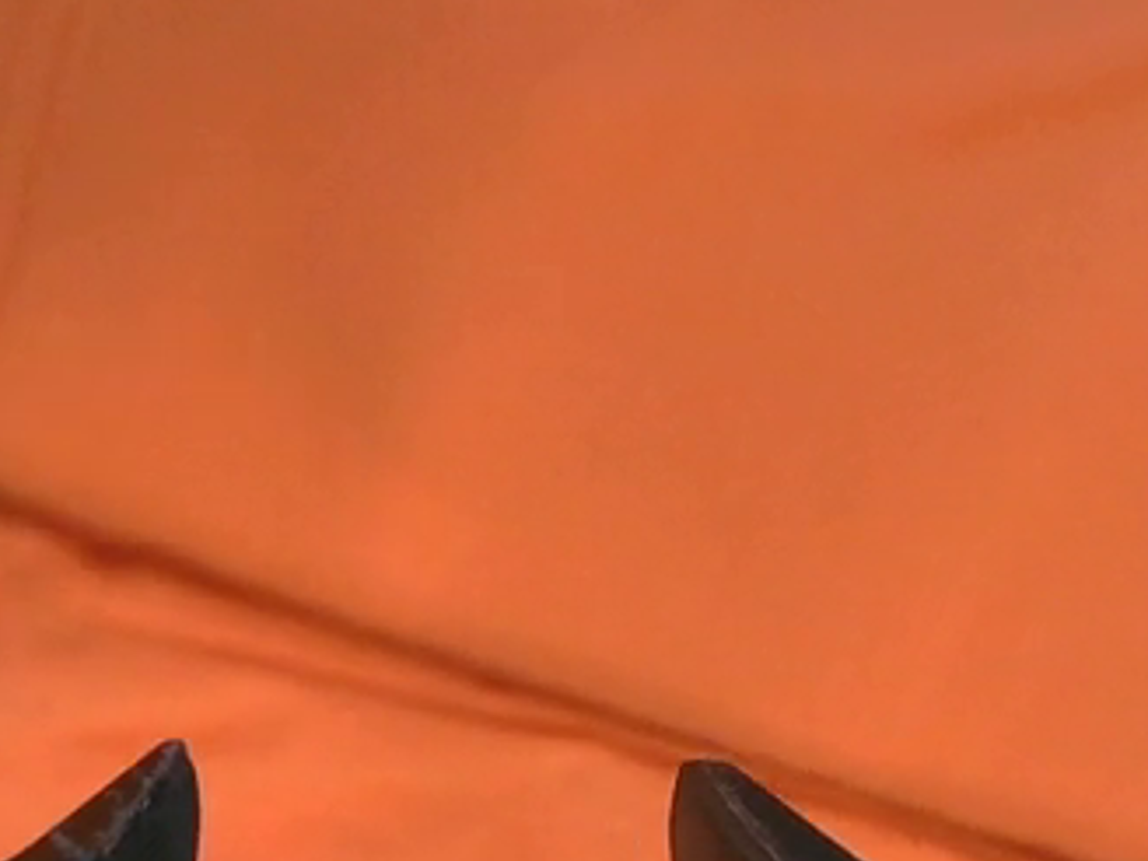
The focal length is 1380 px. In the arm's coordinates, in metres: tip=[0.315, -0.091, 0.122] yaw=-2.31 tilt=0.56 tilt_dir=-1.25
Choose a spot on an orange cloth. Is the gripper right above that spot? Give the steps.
Orange cloth: at (897, 285)
Where the gripper would land: (269, 477)
Offset right in the picture ≈ 0.124 m
Offset up in the picture ≈ 0.029 m
Picture right, in the arm's axes = (cos(yaw), sin(yaw)) = (cos(-2.31), sin(-2.31)) = (-0.674, -0.739)
Picture up, in the arm's axes = (-sin(yaw), cos(yaw)) = (0.739, -0.674)
Move = offset right × picture right + offset up × picture up = 0.124 × (-0.674, -0.739) + 0.029 × (0.739, -0.674) = (-0.062, -0.111) m
New position = tip + move = (0.315, -0.091) + (-0.062, -0.111) = (0.253, -0.202) m
Distance to move = √((-0.062)² + (-0.111)²) = 0.127 m
Lined up (within 0.02 m)? 0.127 ≥ 0.02, so no
